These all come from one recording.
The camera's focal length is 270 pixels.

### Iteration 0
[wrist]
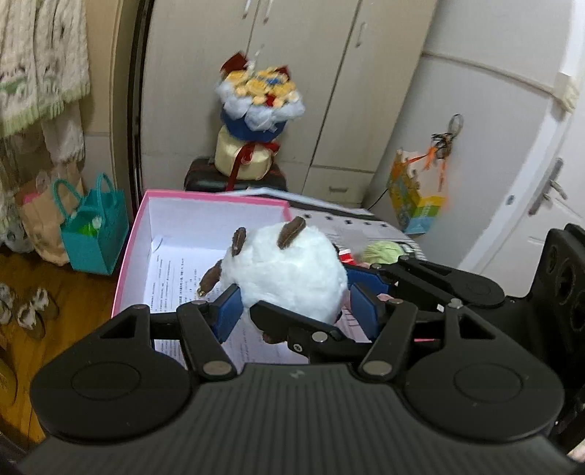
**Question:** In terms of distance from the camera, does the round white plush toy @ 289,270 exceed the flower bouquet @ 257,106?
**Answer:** no

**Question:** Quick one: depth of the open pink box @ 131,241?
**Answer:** roughly 274 mm

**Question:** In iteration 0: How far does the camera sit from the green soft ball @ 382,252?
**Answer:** roughly 451 mm


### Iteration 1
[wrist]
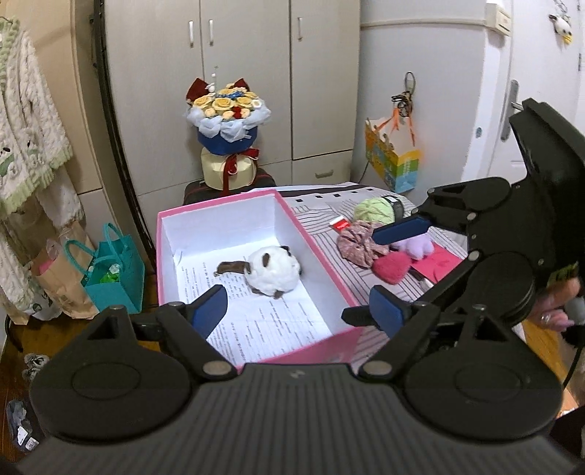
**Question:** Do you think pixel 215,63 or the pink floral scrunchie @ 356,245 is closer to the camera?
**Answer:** the pink floral scrunchie @ 356,245

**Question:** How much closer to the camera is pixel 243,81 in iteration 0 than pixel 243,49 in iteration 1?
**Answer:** 202 mm

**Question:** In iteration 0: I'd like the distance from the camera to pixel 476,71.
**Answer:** roughly 696 mm

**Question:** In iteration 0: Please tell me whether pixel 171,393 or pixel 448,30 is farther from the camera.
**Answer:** pixel 448,30

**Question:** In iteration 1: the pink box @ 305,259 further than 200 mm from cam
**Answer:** yes

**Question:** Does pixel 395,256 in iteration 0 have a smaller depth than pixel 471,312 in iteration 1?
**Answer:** no

